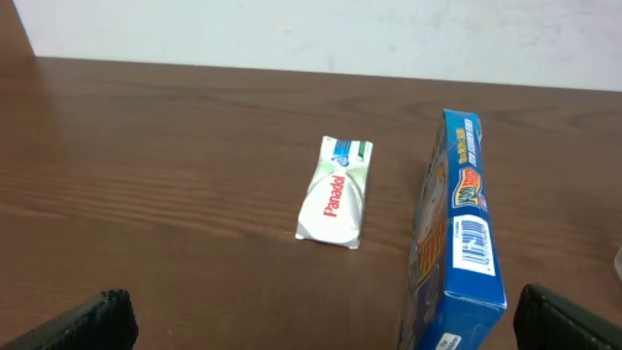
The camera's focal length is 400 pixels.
<question>Estimate depth: pixel (139,165). (Unit: millimetres)</question>
<answer>418mm.</answer>
<question>Estimate depth: pixel (72,178). (Unit: millimetres)</question>
<answer>398mm.</answer>
<question>Estimate depth: pixel (560,62). (Unit: millimetres)</question>
<answer>550mm.</answer>
<question>Estimate depth: pixel (328,162). (Unit: millimetres)</question>
<answer>364mm.</answer>
<question>Estimate depth: pixel (50,69). (Unit: millimetres)</question>
<answer>623mm.</answer>
<question>Estimate depth: pixel (328,338). (Unit: millimetres)</question>
<answer>263mm.</answer>
